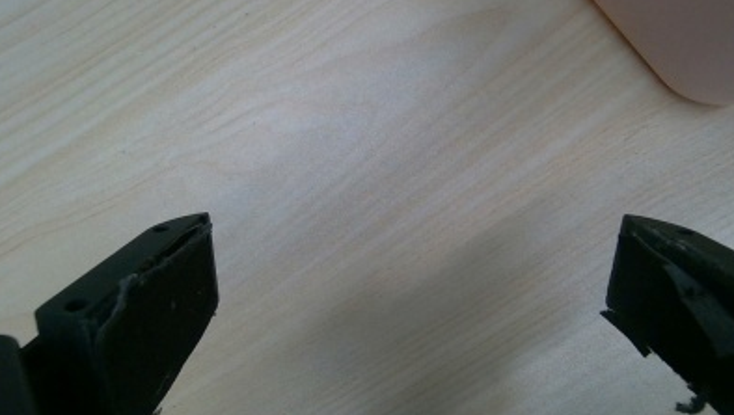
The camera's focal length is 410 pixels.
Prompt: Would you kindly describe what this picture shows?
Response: The picture shows a pale surface with a wood-grain pattern, two dark, worn gripper fingers at the lower left and right, and part of a pinkish object with a rounded corner at the upper right.

Prompt: need distance the point seen at <697, 49> to the spot at pixel <446, 112>
Use cm.
Response: Straight line: 7 cm.

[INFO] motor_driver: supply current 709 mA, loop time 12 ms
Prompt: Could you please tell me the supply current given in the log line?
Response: The log line gives a supply current of 709 mA.

Prompt: Give me the depth of the point seen at <697, 49>. Use cm.
Response: Around 11 cm.

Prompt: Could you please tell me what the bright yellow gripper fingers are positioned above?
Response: The gripper fingers are actually black rather than bright yellow, and they are above a pale wood-grain surface.

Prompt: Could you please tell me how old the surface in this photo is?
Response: I'm sorry, but I can't tell the surface's age from the photo.

